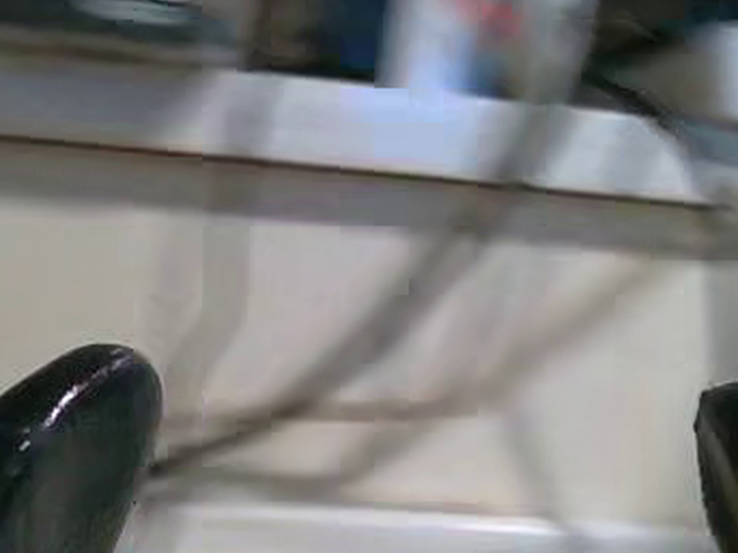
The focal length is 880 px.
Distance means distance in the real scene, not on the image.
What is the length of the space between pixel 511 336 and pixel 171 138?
0.642 ft

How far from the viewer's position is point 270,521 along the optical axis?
444mm

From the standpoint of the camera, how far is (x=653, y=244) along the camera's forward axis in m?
0.446

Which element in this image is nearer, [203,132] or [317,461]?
[203,132]

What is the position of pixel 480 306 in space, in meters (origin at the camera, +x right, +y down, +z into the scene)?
(0.056, 0.016, 0.442)

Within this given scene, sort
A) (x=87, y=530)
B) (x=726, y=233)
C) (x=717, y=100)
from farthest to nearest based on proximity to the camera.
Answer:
(x=726, y=233) → (x=717, y=100) → (x=87, y=530)

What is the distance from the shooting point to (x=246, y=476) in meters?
0.447

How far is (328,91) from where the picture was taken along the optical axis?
0.398 metres

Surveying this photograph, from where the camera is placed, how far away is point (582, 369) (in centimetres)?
45.5

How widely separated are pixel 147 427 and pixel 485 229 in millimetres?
348

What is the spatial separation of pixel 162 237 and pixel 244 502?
14.5 cm

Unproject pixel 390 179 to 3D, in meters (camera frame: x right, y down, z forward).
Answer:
(0.010, -0.047, 0.429)

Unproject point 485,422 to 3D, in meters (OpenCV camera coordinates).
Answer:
(0.061, 0.078, 0.455)

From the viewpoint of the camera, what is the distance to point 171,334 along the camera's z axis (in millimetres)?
426

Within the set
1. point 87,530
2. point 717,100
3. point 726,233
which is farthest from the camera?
point 726,233

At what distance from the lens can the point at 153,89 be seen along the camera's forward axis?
15.39 inches

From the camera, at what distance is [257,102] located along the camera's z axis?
39.5 cm

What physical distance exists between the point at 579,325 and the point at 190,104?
0.224 m

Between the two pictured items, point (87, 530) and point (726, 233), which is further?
point (726, 233)

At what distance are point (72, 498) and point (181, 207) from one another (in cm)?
35.4

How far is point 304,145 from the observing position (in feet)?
1.298

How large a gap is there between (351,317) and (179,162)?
11.4cm
